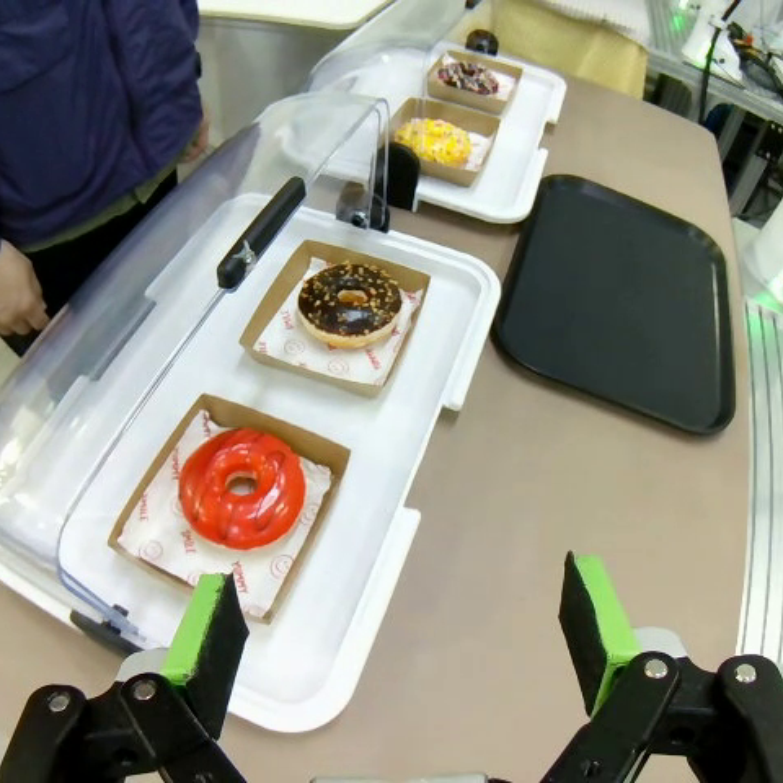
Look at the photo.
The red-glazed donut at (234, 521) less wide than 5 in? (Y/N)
Y.
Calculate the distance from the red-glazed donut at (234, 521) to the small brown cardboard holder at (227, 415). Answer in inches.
The direct distance between the red-glazed donut at (234, 521) and the small brown cardboard holder at (227, 415) works out to 4 in.
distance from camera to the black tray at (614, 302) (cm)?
The depth of the black tray at (614, 302) is 59 cm.
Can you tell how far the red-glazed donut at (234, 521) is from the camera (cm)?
The camera is separated from the red-glazed donut at (234, 521) by 39 cm.
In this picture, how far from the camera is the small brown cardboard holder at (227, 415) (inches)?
From the viewpoint of this photo, the small brown cardboard holder at (227, 415) is 18 in away.
